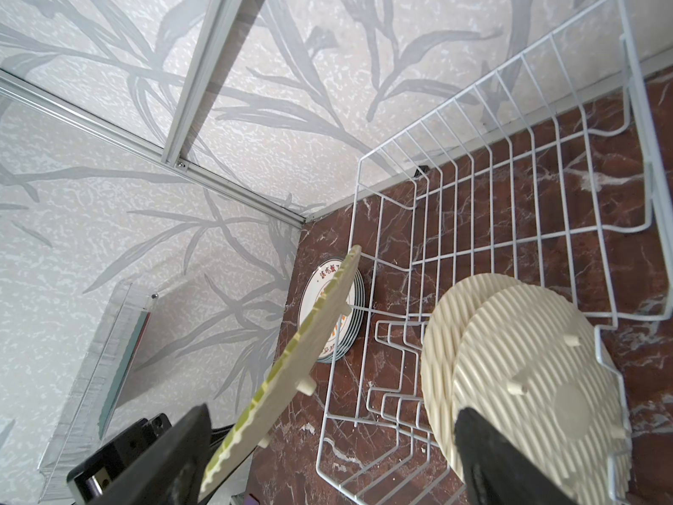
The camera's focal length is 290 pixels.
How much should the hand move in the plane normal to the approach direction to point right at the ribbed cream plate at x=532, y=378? 14.8 cm right / 8.1 cm down
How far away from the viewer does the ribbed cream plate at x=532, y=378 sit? Roughly 21.0 cm
